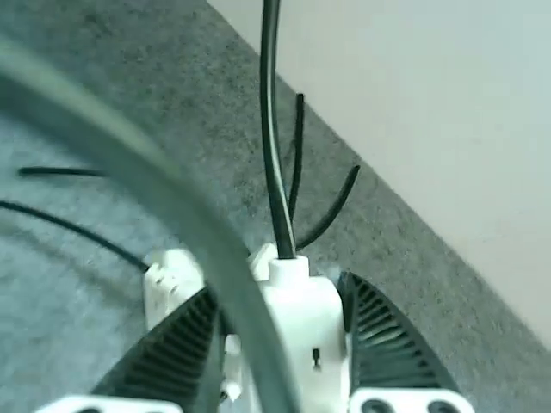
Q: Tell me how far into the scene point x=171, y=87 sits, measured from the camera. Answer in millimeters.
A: 247
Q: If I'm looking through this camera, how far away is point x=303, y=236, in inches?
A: 10.9
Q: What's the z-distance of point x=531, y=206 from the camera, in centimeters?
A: 28.3
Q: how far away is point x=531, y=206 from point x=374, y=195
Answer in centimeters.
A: 11.2
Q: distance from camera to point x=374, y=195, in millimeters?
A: 324
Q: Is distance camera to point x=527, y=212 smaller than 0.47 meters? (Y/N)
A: Y
